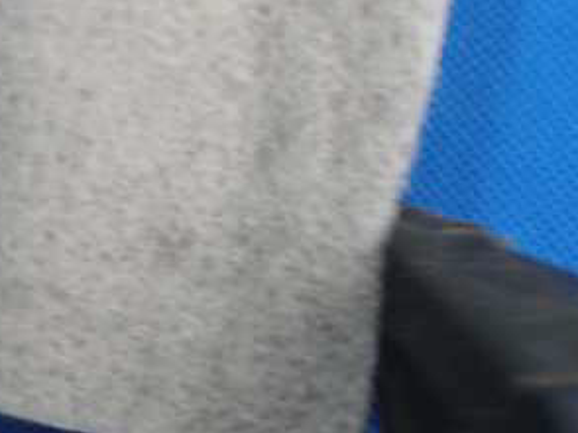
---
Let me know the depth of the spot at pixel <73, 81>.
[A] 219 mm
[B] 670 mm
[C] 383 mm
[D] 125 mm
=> [D]
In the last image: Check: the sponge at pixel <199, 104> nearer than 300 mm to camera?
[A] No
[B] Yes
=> [B]
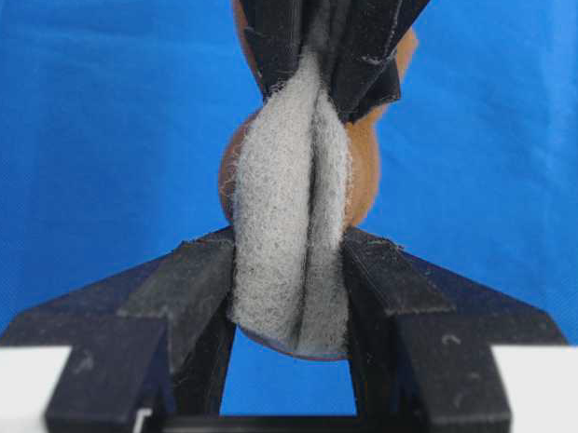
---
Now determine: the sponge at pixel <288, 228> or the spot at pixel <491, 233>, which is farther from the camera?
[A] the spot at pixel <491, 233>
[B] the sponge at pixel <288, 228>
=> [A]
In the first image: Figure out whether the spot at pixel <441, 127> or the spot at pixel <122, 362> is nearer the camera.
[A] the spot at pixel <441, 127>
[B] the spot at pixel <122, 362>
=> [B]
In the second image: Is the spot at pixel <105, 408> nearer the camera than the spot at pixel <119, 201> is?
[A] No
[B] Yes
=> [B]
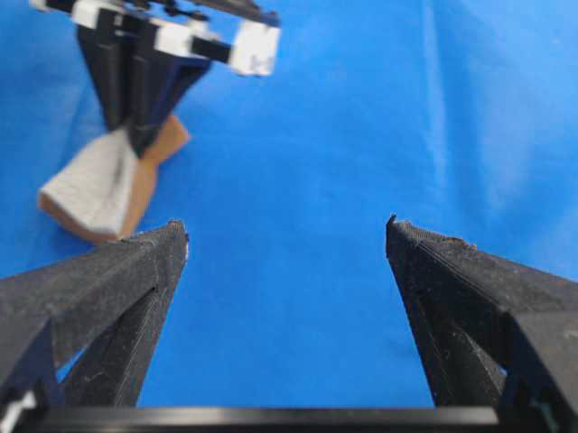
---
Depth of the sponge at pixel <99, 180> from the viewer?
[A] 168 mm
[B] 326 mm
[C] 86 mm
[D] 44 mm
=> [B]
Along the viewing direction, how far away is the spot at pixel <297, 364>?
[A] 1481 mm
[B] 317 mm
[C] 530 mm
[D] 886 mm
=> [B]
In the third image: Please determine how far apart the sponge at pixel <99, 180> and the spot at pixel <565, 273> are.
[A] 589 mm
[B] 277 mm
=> [B]
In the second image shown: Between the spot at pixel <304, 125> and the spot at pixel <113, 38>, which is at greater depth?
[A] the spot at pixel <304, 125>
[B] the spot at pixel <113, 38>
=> [B]
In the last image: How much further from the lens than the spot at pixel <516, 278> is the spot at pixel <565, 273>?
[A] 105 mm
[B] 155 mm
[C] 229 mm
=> [C]
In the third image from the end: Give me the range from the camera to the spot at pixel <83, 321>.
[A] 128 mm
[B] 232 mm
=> [A]
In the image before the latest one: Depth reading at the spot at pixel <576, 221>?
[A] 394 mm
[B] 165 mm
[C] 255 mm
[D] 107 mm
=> [C]
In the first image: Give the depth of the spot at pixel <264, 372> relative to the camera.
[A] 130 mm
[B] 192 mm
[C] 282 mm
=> [A]
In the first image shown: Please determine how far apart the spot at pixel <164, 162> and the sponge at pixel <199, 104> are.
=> 7 mm
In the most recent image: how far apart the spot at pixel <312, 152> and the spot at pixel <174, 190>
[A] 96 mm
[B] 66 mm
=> [A]
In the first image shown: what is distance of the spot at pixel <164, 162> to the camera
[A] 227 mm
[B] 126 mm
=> [B]
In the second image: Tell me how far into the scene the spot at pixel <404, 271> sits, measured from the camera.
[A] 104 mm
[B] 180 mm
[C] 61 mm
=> [A]
